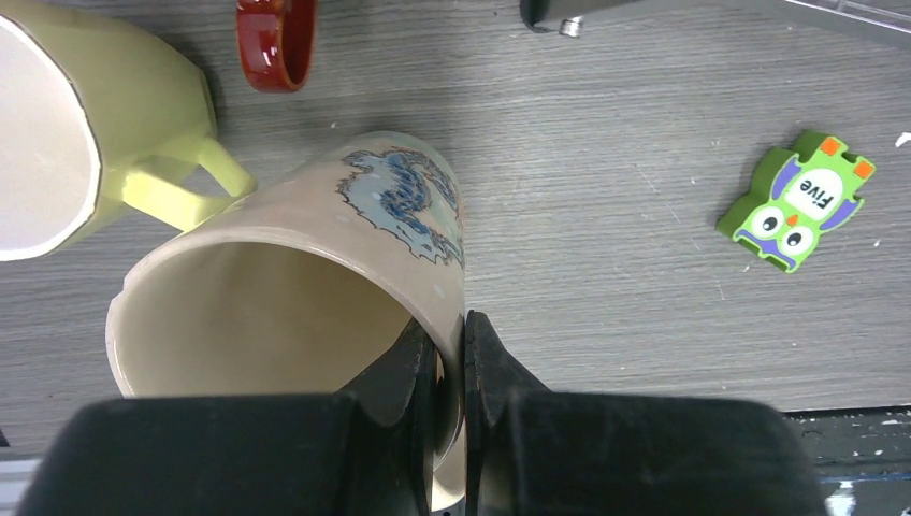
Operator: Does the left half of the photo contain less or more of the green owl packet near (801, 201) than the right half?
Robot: less
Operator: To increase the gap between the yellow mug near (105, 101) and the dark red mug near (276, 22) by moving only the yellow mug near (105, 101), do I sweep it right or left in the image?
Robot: left
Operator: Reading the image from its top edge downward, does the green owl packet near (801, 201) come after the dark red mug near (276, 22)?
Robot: yes
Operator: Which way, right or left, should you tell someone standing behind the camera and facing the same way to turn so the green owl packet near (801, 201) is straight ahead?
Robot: right
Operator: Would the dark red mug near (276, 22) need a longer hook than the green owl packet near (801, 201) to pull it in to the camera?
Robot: no
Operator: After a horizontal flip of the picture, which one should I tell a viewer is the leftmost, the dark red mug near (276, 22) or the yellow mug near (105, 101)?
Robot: the dark red mug
